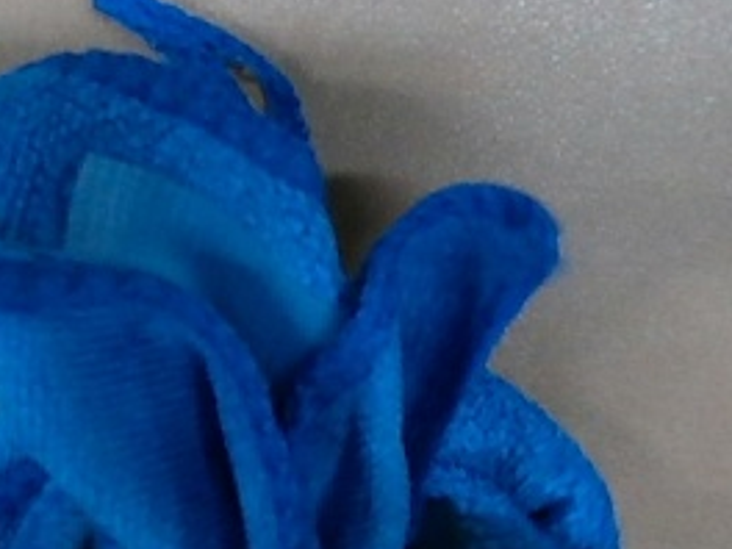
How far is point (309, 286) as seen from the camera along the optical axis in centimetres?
11.8

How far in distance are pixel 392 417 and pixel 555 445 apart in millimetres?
32

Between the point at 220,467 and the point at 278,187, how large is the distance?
0.030 metres

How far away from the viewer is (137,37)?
151 millimetres

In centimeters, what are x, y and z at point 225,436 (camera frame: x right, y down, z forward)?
(-1.4, 1.6, 11.1)

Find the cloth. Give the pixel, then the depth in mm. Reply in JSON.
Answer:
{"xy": [242, 442], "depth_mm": 110}

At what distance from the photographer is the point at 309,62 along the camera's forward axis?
6.01 inches

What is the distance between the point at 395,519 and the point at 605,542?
1.61 inches

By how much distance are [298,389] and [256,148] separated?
27 millimetres

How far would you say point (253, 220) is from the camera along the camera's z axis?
0.116m

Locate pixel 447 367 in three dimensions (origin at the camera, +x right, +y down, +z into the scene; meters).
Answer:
(0.010, 0.011, 0.131)

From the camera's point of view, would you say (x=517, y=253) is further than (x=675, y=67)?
No

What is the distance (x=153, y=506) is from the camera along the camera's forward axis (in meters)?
0.111

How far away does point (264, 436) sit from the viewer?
0.111 m

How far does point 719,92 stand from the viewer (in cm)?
15.6

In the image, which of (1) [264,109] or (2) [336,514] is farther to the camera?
(1) [264,109]

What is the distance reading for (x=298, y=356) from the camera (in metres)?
0.119
